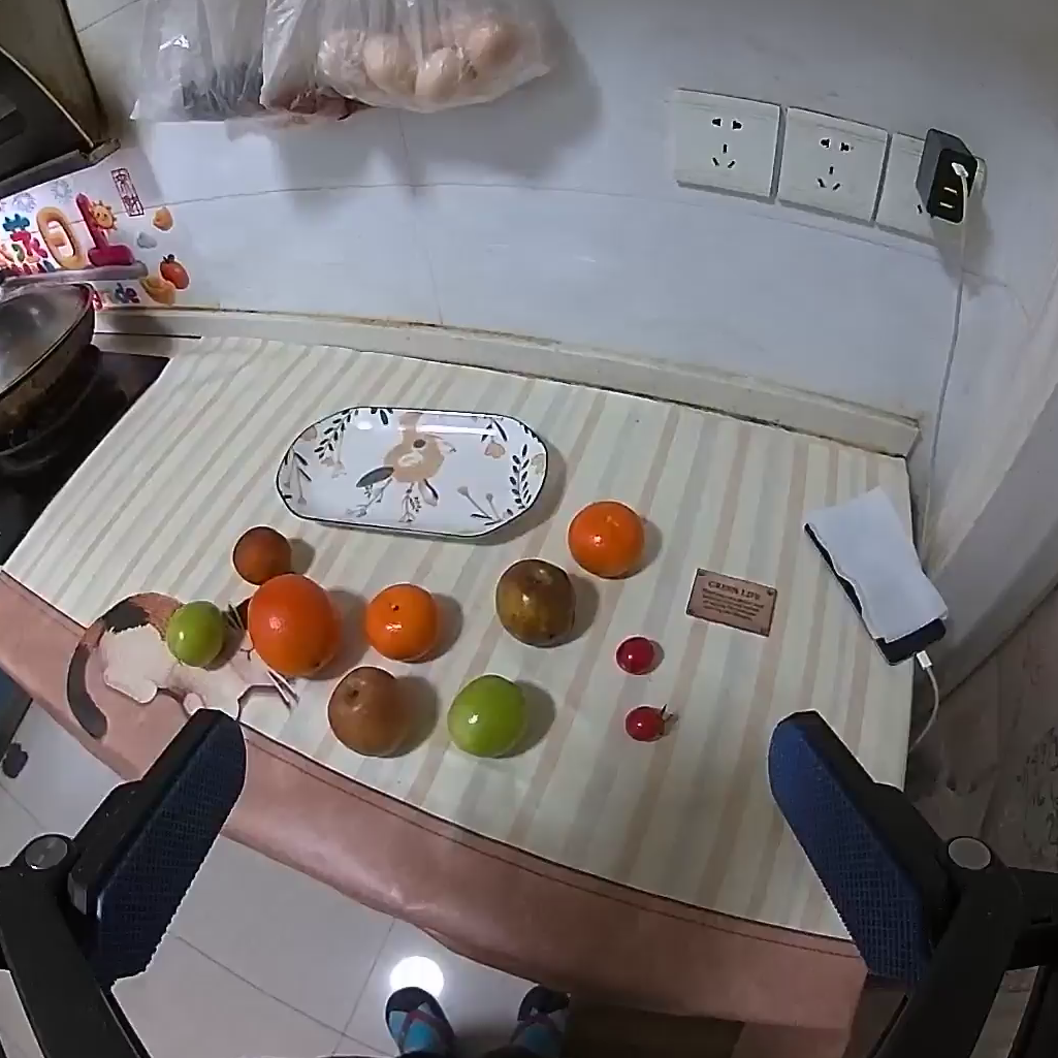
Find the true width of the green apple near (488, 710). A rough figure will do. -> 2 in
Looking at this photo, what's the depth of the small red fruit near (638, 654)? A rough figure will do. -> 19 in
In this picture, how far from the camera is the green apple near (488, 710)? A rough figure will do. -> 18 in
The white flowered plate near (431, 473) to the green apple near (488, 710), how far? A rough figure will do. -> 11 in
